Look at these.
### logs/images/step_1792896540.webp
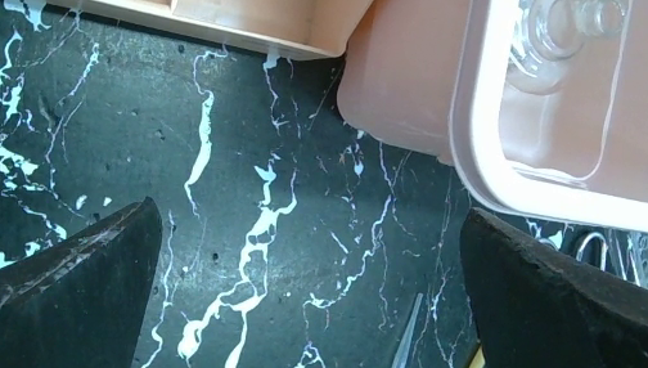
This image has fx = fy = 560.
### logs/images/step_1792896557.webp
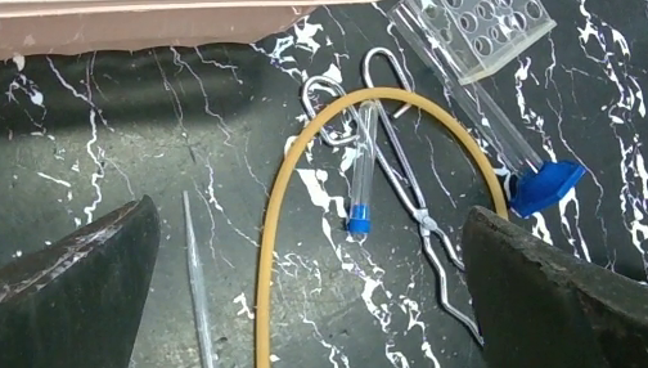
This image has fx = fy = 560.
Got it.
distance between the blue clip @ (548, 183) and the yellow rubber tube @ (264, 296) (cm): 19.9
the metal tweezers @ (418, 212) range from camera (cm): 37.3
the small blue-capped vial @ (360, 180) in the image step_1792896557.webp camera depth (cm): 35.8
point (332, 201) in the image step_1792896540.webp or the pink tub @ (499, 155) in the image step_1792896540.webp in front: pink tub @ (499, 155) in the image step_1792896540.webp
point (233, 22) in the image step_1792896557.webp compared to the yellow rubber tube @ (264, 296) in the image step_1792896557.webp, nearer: point (233, 22) in the image step_1792896557.webp
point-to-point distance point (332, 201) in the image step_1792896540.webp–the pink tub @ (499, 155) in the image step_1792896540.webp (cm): 15.2
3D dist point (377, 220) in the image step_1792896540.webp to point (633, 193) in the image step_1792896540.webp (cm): 15.0
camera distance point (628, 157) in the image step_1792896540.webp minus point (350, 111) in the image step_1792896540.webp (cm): 5.0
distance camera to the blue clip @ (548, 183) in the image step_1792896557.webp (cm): 36.9
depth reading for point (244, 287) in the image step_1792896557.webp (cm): 32.8
